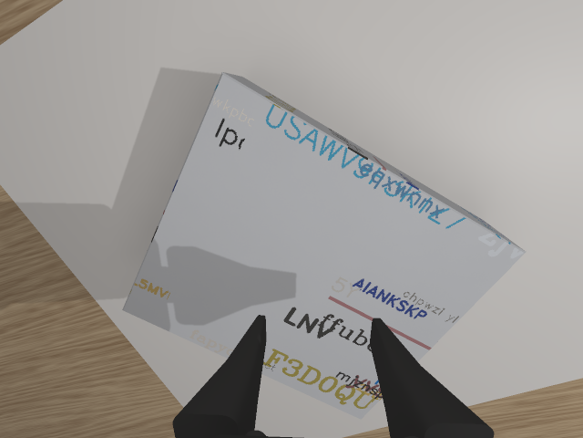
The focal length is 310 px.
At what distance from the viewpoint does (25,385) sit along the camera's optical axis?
0.28 metres

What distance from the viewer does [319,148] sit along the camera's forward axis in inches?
5.50

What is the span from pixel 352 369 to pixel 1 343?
0.29m

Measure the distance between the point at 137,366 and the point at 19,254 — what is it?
123 millimetres

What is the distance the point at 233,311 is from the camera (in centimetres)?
17.7

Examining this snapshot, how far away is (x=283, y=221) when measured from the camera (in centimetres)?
15.4

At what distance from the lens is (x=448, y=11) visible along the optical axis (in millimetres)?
154

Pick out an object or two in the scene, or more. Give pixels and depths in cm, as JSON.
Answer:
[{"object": "box", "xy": [308, 249], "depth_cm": 15.9}]

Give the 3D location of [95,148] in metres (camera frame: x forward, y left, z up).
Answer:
(0.190, 0.120, 0.043)

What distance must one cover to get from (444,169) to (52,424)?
40.3cm

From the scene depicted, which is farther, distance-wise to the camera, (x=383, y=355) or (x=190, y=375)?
(x=190, y=375)

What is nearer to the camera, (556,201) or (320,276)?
(320,276)

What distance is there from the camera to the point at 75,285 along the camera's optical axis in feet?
0.76

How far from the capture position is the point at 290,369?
19.0 centimetres

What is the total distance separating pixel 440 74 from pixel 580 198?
0.11 metres

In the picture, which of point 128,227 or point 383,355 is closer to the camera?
point 383,355

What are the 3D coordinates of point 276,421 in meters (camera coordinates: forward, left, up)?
(0.272, 0.013, -0.176)

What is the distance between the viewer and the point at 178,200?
153 mm
